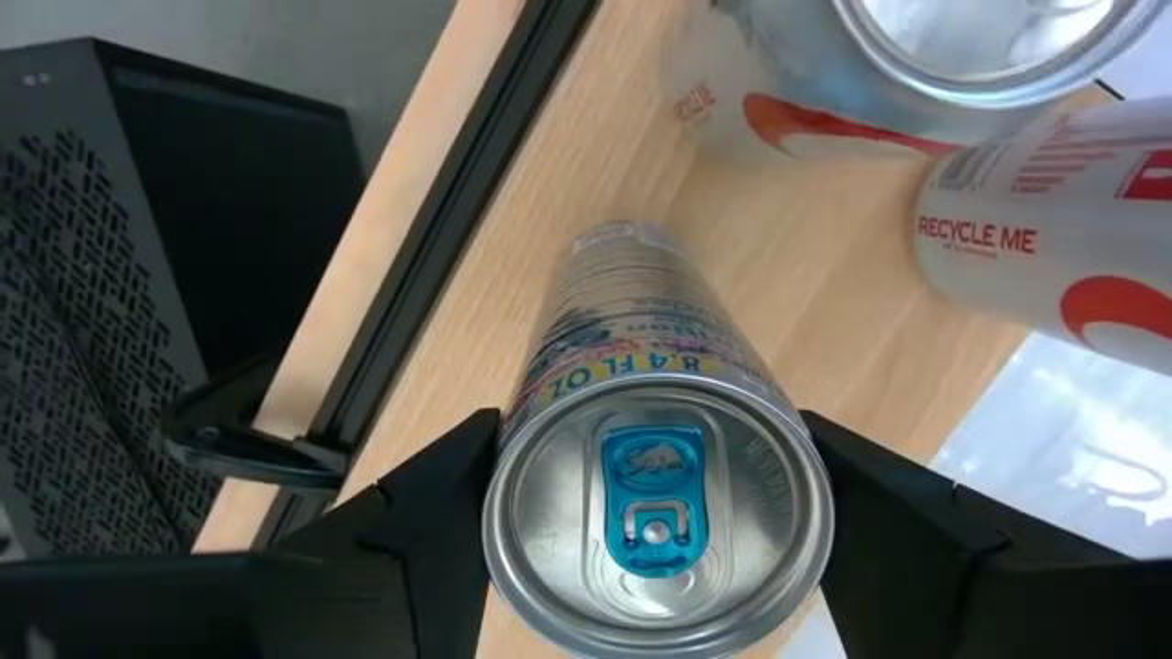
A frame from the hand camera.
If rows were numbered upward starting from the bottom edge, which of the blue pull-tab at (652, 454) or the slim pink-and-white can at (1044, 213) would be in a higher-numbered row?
the slim pink-and-white can
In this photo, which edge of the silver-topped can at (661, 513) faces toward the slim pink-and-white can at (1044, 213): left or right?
right
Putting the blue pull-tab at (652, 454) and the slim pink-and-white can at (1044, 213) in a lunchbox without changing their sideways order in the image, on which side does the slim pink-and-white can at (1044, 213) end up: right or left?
right
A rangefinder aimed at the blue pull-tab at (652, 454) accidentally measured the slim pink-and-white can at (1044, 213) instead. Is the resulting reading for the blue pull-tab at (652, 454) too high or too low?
too high
